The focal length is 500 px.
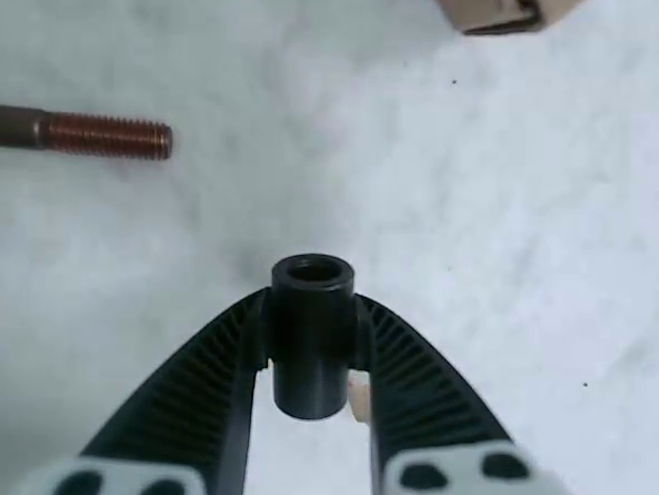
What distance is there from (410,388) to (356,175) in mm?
71

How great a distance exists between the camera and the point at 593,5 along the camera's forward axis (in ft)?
0.461

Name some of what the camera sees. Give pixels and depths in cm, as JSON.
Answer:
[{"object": "loose black sleeve", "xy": [311, 350], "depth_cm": 12.1}]

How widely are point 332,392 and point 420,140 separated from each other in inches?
2.96

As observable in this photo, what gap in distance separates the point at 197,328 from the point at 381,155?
0.077 m

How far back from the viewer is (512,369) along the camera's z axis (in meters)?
0.166

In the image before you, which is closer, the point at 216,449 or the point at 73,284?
the point at 216,449

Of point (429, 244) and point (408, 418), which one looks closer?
point (408, 418)

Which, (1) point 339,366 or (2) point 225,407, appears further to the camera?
(1) point 339,366

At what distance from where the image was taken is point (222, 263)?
152mm

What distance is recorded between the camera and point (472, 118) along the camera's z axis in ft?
0.478

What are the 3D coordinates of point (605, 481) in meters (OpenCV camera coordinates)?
(0.101, 0.085, 0.180)

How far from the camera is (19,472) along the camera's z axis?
16.5 centimetres

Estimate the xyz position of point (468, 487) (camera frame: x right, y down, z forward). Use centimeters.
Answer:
(2.1, 3.5, 7.3)

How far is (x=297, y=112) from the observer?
143mm

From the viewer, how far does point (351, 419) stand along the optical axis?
168 mm

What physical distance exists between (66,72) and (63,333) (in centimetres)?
7.5

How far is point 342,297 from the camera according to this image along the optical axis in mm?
119
